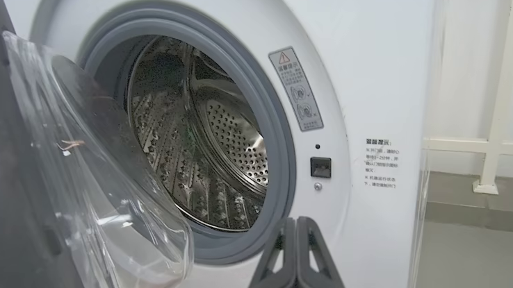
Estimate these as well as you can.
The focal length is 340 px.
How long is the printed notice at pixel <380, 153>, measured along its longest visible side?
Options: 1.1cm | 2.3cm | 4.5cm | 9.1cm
4.5cm
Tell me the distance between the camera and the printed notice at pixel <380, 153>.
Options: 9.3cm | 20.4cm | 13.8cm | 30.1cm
30.1cm
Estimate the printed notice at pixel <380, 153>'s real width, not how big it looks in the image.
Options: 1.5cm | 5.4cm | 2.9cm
2.9cm
